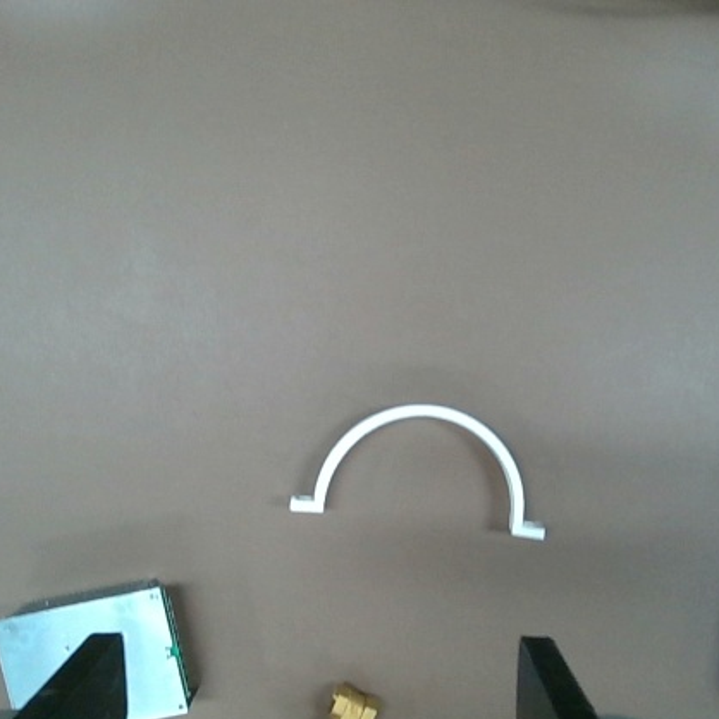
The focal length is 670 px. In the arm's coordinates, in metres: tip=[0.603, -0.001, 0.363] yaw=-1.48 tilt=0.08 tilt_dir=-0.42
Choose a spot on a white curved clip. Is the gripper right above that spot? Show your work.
White curved clip: at (313, 503)
Where the gripper would land: (334, 488)
Offset right in the picture ~ -0.016 m
Offset up in the picture ~ -0.008 m
Picture right, in the arm's axes = (cos(yaw), sin(yaw)) = (cos(-1.48), sin(-1.48)) = (0.091, -0.996)
Picture up, in the arm's axes = (-sin(yaw), cos(yaw)) = (0.996, 0.091)
Move = offset right * picture right + offset up * picture up = -0.016 * (0.091, -0.996) + (-0.008) * (0.996, 0.091) = (-0.009, 0.015) m
Goal = tip + move = (0.603, -0.001) + (-0.009, 0.015) = (0.594, 0.014) m
Distance to move = sqrt((-0.009)**2 + 0.015**2) = 0.017 m
Lined up (within 0.02 m)? 0.017 < 0.02, so yes
